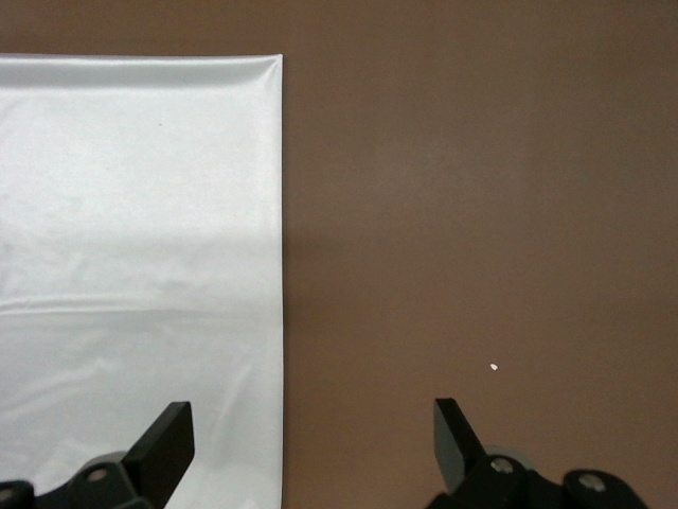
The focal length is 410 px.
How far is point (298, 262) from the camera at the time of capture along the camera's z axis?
0.550 metres

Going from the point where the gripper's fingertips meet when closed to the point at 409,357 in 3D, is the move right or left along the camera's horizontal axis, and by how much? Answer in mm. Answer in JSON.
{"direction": "right", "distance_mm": 104}

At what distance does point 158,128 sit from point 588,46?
0.561m

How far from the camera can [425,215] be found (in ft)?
1.777

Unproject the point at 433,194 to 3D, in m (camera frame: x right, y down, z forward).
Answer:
(0.121, -0.081, 0.538)

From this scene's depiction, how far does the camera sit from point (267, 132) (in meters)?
0.530

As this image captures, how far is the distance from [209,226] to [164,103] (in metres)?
0.167

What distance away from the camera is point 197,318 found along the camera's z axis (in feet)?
1.832

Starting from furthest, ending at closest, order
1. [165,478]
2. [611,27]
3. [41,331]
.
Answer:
[41,331]
[611,27]
[165,478]

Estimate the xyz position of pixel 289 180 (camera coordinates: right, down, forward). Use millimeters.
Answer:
(-68, -99, 538)

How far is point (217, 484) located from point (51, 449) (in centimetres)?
24.3

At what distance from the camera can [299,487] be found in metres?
0.588

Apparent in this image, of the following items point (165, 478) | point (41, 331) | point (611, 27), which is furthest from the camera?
point (41, 331)

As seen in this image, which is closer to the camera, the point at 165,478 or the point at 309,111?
the point at 165,478

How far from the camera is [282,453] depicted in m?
0.581

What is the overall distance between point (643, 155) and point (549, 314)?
0.788ft

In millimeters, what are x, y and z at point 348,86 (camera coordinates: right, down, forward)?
(8, -217, 523)

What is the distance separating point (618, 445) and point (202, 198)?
0.672 m

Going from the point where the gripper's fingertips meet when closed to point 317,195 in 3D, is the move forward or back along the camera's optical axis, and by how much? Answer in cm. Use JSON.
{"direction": "forward", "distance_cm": 37.6}

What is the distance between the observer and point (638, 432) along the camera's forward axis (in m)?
0.574

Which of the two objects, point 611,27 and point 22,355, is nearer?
point 611,27

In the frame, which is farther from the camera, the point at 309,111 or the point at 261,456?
the point at 261,456

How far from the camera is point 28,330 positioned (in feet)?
1.839

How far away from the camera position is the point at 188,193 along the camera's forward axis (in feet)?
1.767

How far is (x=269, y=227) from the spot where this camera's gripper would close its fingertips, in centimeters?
40.2

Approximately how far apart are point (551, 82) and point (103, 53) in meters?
0.574

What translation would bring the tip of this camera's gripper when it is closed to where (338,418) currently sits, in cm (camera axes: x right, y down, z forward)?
(0.6, 16.8, 41.2)
